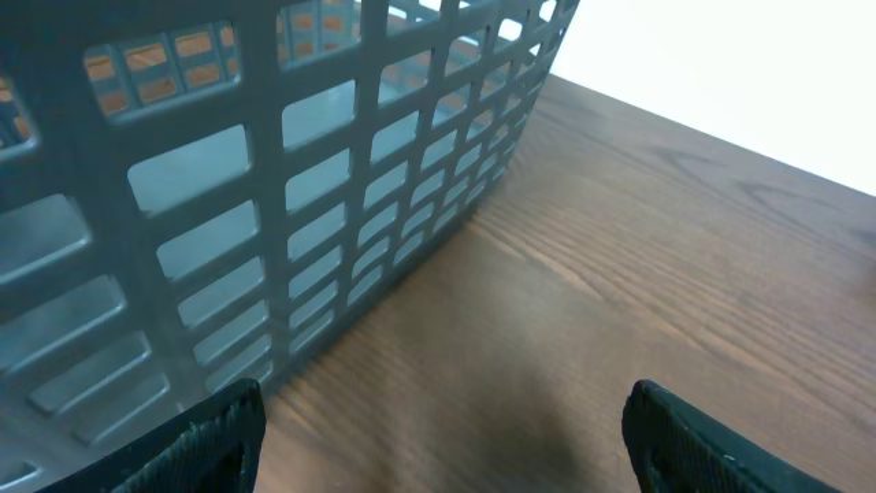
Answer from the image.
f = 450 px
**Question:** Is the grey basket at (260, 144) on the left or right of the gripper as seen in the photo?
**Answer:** To bring the tool in line with the grey basket, nudge it left.

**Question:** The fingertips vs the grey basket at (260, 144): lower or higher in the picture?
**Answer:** In the picture, the fingertips appear lower than the grey basket at (260, 144).

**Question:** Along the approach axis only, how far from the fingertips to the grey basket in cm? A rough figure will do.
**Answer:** For the fingertips to be even with the grey basket, the arm must advance 4 cm.

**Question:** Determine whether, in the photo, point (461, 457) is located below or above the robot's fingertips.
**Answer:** In the photo, point (461, 457) is below the robot's fingertips.

